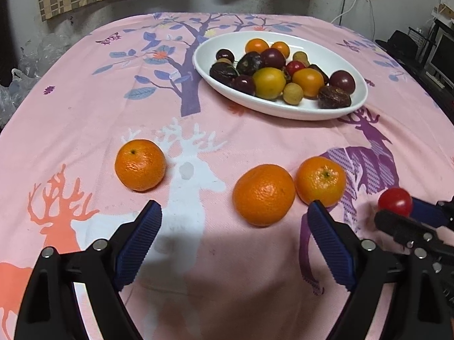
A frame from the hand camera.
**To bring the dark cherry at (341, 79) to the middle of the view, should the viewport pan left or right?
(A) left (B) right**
B

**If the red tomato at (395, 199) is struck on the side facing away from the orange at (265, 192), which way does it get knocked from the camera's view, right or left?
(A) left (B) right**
A

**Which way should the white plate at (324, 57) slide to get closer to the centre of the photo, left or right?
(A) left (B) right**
A

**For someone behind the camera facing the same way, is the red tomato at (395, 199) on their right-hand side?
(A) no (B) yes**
B

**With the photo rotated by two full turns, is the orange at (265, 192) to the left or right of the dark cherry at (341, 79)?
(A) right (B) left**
B

